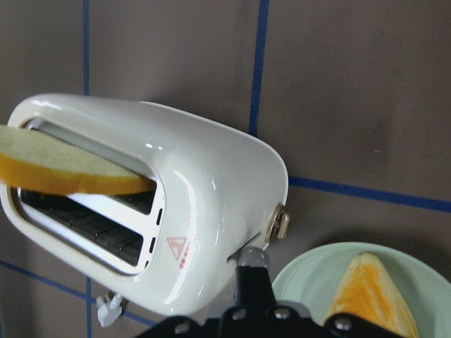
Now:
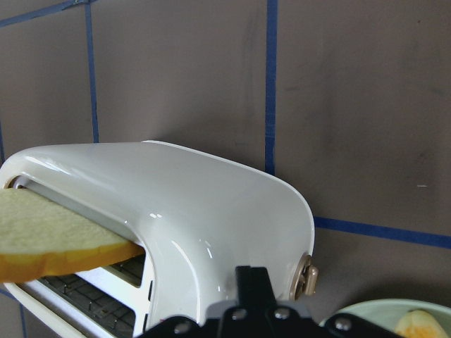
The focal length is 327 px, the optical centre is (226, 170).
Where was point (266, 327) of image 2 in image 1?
on the gripper
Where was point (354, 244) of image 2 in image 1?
[319, 199]
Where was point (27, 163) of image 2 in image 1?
[43, 106]
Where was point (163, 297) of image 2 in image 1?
[171, 220]
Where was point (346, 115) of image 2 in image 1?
[321, 89]
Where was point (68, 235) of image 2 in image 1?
[92, 165]
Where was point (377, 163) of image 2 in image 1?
[343, 131]
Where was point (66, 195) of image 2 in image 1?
[83, 135]
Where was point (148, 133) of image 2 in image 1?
[140, 95]
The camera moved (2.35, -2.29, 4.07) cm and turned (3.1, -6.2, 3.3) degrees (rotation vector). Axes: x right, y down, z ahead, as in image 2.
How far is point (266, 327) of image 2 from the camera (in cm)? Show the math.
Match in image 1: it moves with the camera, so can't triangulate
Depth ≈ 10.9 cm
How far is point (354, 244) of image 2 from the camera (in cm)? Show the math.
Match in image 1: (319, 199)
Lens distortion: small
Without the rotation = (319, 199) rotated by (-3.1, 6.2, -3.3) degrees = (361, 212)
Disparity in y = 212 - 244 = -32 px
Pixels from centre = 212 - 170 = 42 px
Depth = (focal length * move down - pixels from centre * move ahead) / disparity = (327 * (-2.29) - 42 * 4.07) / (-32) = (-748.83 - 170.94) / (-32) = -919.77 / (-32) = 28.7 cm
